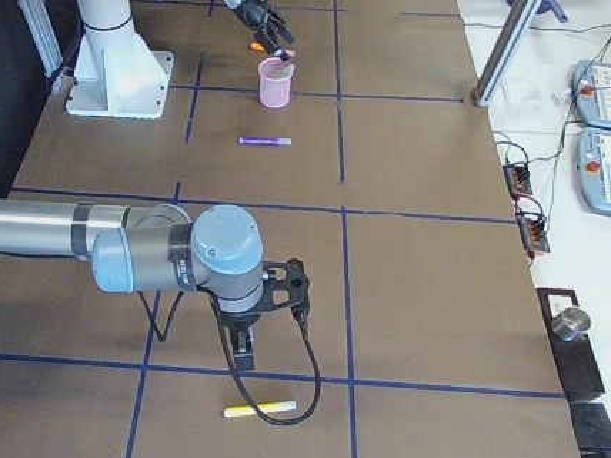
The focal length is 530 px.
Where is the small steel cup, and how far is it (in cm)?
(570, 323), 108.4 cm
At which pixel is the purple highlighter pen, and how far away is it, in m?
(244, 139), 1.360 m
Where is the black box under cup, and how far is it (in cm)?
(576, 361), 106.8 cm
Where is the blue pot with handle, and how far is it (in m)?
(550, 2), 1.765 m
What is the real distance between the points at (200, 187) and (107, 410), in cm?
54.4
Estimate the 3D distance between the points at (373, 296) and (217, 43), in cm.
91.5
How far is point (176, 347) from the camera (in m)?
1.046
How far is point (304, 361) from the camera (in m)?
1.031
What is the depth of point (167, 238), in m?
0.597
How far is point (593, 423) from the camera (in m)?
1.031
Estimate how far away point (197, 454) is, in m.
0.932
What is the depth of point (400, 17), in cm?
167.1
